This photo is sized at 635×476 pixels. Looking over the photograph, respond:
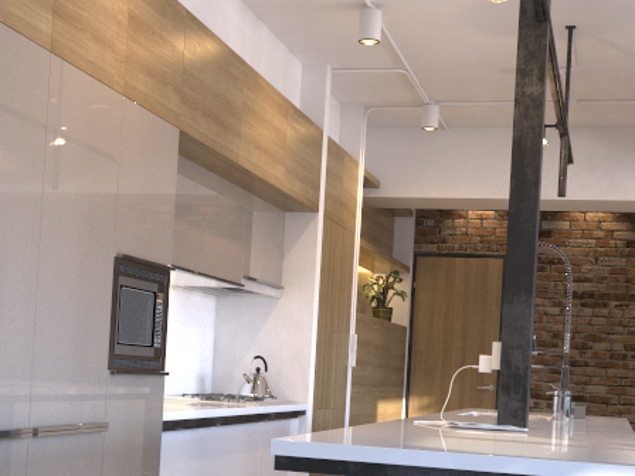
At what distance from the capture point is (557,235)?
10.8m

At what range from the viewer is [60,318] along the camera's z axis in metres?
3.93

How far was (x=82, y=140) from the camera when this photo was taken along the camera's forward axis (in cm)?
408

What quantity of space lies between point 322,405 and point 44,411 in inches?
157

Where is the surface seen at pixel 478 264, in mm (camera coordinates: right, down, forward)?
(1359, 231, 10858)

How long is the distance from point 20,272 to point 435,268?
7.52 m

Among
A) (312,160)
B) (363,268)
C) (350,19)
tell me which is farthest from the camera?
(363,268)

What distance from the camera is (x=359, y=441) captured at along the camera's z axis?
116 inches

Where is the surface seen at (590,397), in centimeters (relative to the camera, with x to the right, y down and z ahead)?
(225, 132, 1054)

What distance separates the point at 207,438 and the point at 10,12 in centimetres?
259

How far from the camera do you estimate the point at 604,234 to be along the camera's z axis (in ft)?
35.0

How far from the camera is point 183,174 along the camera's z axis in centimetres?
567

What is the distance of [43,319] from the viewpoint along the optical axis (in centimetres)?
381

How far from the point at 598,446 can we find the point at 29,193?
1.77 metres

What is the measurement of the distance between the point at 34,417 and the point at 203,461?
6.22ft

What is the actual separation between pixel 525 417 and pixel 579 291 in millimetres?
6475

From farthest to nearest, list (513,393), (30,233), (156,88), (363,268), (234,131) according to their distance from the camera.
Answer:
(363,268), (234,131), (156,88), (513,393), (30,233)

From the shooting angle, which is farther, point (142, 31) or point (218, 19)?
point (218, 19)

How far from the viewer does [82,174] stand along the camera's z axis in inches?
161

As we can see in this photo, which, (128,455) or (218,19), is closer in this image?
(128,455)

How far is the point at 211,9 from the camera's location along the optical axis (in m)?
5.86

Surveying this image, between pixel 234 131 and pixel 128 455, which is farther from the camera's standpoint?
pixel 234 131

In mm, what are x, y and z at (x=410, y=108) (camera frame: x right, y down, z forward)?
(611, -857, 8584)
